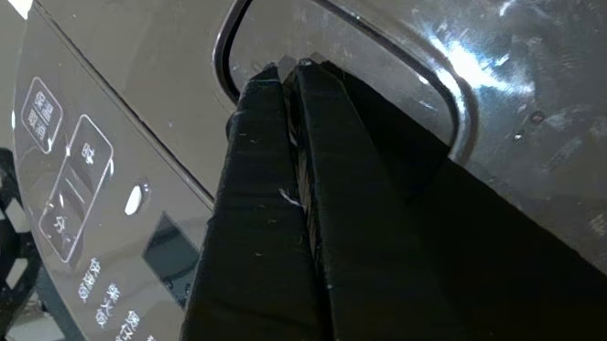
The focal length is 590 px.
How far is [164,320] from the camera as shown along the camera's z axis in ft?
0.584

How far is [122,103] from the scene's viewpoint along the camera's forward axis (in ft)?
0.661

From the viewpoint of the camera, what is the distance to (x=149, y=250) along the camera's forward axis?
0.617ft

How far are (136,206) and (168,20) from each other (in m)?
0.064

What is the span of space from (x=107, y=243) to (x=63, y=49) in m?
0.080

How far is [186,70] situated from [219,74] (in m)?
0.014

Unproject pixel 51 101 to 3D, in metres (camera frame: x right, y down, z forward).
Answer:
(-0.100, -0.027, 0.222)

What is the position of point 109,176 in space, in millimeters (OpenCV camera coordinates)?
(-69, 2, 203)

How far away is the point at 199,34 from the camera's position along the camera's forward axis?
0.184 m

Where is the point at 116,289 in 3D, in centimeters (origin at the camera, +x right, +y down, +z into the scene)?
(-6.3, 4.0, 19.4)

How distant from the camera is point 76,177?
21.3 cm

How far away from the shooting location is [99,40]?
20.8cm

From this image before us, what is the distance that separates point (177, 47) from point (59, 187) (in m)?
0.076

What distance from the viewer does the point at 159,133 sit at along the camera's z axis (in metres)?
0.191

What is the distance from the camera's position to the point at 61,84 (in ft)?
0.720

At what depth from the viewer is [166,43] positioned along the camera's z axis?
19.2cm
